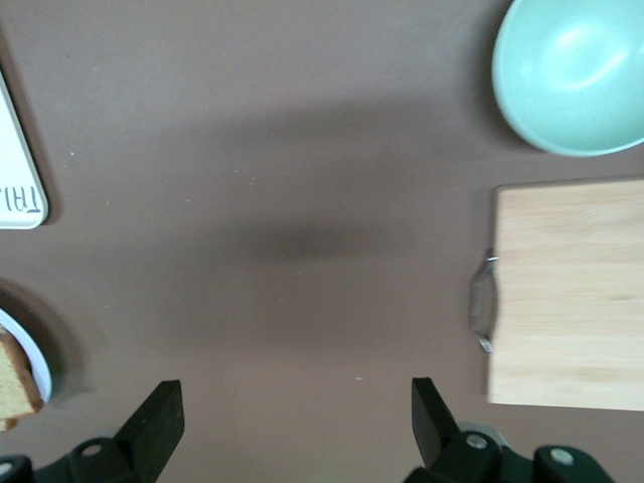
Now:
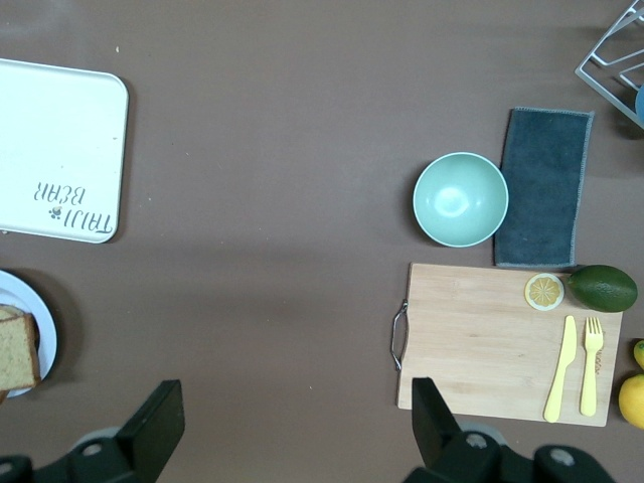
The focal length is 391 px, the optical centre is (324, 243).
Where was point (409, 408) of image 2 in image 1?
[507, 401]
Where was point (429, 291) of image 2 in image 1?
[535, 234]
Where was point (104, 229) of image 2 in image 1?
[34, 207]
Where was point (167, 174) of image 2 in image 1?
[80, 110]
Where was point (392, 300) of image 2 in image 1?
[469, 253]
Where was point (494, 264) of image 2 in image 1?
out of view
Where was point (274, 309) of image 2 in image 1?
[286, 285]
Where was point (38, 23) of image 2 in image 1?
out of view
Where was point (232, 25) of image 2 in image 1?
out of view
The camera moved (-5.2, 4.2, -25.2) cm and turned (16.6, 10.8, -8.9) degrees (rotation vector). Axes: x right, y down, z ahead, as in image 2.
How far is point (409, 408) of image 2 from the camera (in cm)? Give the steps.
In image 1: (507, 401)
Lens distortion: small
Corrected for the turn = (507, 401) rotated by (-16.6, -10.8, 8.9) degrees = (410, 563)
Disparity in y = 563 - 408 = 155 px
Pixels from centre = 563 - 243 = 320 px
Depth = (focal length * move down - pixels from centre * move ahead) / disparity = (391 * 4.2 - 320 * (-25.2)) / 155 = (1642.2 - (-8064)) / 155 = 9706.2 / 155 = 62.6 cm
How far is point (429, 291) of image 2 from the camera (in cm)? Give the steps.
In image 1: (535, 234)
Lens distortion: small
Corrected for the turn = (535, 234) rotated by (-16.6, -10.8, 8.9) degrees = (445, 373)
Disparity in y = 373 - 291 = 82 px
Pixels from centre = 373 - 243 = 130 px
Depth = (focal length * move down - pixels from centre * move ahead) / disparity = (391 * 4.2 - 130 * (-25.2)) / 82 = (1642.2 - (-3276)) / 82 = 4918.2 / 82 = 60.0 cm
